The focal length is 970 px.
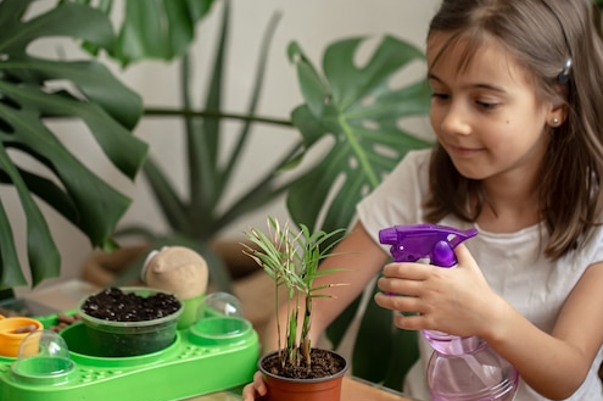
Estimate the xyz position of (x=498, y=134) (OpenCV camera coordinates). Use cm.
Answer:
(27, -9, 135)

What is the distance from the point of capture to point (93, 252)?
9.16 feet

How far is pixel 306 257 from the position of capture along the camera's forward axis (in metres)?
1.08

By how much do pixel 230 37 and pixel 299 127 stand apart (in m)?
1.36

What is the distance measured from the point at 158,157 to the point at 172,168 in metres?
0.06

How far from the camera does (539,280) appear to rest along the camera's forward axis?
147 centimetres

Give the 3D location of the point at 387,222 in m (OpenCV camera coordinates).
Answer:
(0.14, 0.04, 1.57)

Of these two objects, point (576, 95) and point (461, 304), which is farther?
point (576, 95)

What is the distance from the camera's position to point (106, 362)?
3.97 feet

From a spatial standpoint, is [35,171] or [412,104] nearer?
[412,104]

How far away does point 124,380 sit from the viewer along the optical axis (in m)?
1.18

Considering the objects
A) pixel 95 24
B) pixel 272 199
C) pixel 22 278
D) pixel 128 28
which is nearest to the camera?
pixel 22 278

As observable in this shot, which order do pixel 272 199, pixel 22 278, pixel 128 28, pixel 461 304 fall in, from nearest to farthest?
pixel 461 304
pixel 22 278
pixel 128 28
pixel 272 199

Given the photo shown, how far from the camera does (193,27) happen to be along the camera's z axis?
214 centimetres

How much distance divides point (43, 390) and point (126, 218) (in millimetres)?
1875

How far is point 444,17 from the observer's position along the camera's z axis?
1.41 m

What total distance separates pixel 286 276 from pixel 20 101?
2.43 feet

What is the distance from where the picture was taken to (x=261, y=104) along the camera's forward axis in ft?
9.90

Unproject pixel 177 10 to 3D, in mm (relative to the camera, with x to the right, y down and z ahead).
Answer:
(-271, -415, 2122)

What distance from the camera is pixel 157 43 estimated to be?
211 cm

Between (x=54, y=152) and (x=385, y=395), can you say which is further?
(x=54, y=152)

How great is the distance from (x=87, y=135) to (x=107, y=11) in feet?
2.96

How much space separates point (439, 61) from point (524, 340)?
1.36 feet
